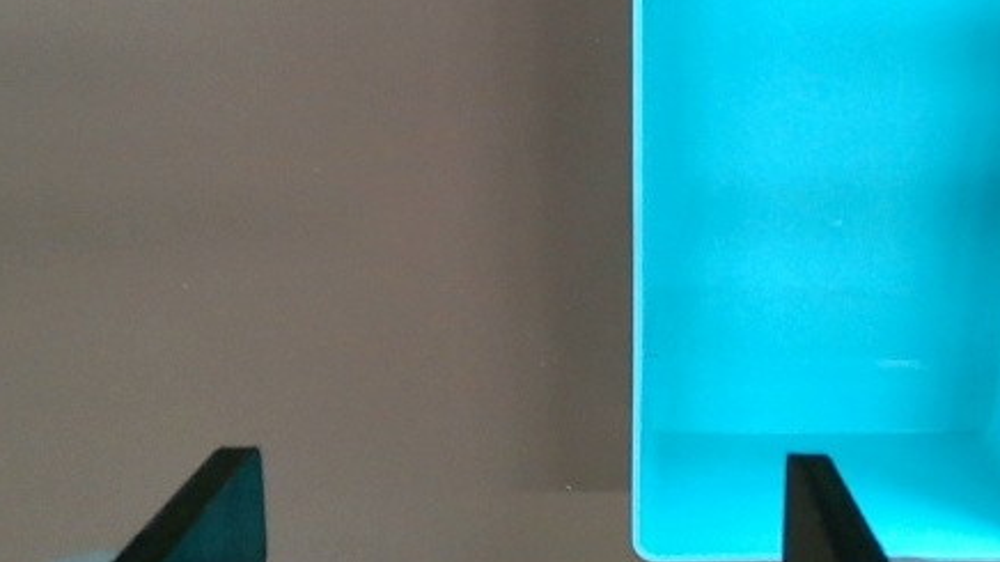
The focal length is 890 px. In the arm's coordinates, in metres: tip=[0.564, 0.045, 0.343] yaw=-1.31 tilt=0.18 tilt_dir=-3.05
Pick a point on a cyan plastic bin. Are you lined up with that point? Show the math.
Cyan plastic bin: at (897, 152)
Where the gripper would land: (583, 77)
Offset right in the image ≈ 0.180 m
Offset up in the image ≈ -0.045 m
Image right, in the arm's axes = (cos(yaw), sin(yaw)) = (cos(-1.31), sin(-1.31)) = (0.258, -0.966)
Image up, in the arm's axes = (-sin(yaw), cos(yaw)) = (0.966, 0.258)
Move = offset right × image right + offset up × image up = 0.180 × (0.258, -0.966) + (-0.045) × (0.966, 0.258) = (0.003, -0.185) m
New position = tip + move = (0.564, 0.045) + (0.003, -0.185) = (0.567, -0.140) m
Length of the move = √(0.003² + (-0.185)²) = 0.185 m
Lined up (within 0.02 m)? 0.185 ≥ 0.02, so no
